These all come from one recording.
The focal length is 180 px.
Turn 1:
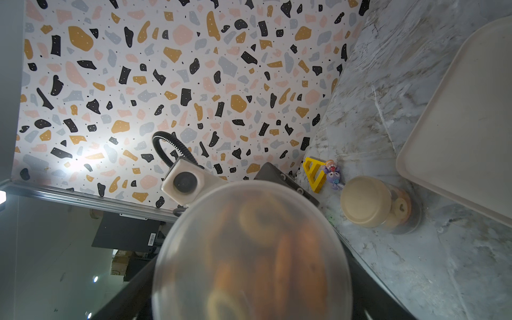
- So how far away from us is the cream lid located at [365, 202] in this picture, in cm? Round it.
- 30 cm
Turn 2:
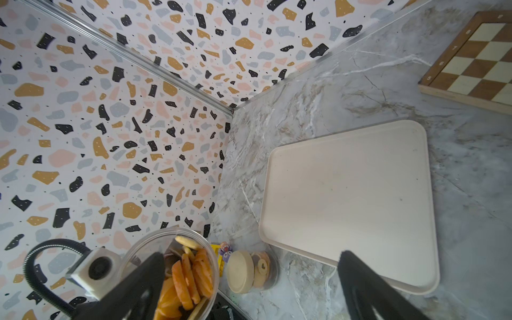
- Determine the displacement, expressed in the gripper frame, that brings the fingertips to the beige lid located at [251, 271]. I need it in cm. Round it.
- Left 0 cm, down 30 cm and forward 19 cm
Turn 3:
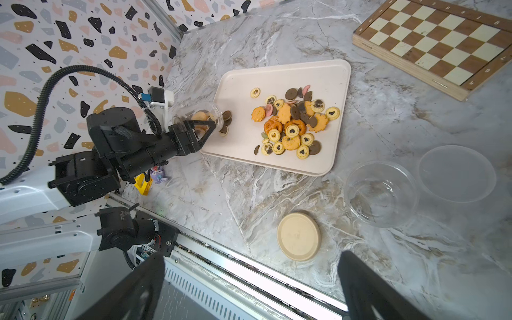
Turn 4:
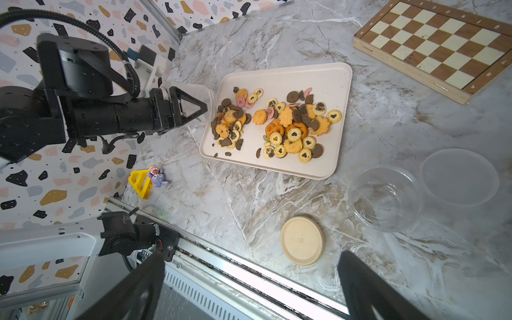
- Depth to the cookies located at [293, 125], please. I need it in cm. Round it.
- 42 cm
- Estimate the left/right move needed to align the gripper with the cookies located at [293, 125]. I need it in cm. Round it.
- Right 9 cm
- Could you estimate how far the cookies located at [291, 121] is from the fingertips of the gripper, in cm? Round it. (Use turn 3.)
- 36 cm
